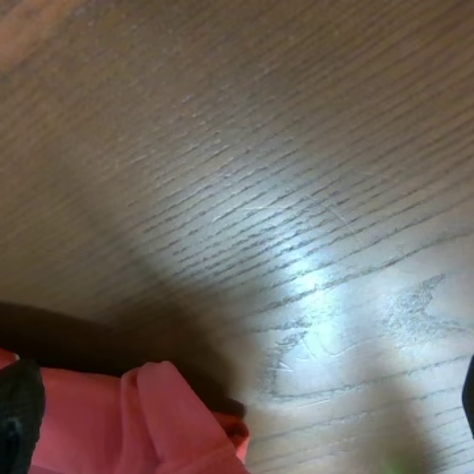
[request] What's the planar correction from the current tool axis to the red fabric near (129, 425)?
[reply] 6.2 centimetres left and 10.8 centimetres down should do it.
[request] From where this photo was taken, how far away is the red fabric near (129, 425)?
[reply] Somewhere near 21.7 centimetres.
